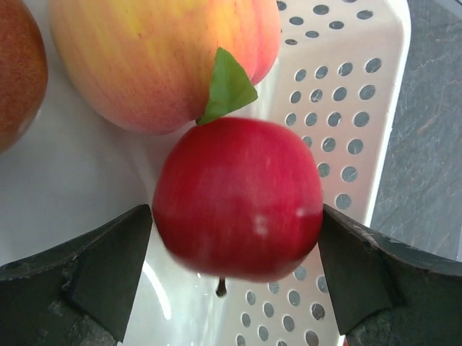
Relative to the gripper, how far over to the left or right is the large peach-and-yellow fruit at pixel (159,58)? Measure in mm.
18 mm to the left

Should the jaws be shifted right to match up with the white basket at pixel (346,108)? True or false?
true

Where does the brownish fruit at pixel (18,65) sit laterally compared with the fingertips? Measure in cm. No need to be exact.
6 cm to the left

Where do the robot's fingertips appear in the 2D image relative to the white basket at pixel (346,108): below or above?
below

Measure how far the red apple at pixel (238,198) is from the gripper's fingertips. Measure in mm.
49 mm

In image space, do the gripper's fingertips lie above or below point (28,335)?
above

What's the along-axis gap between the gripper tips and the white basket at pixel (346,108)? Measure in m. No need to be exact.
0.05 m

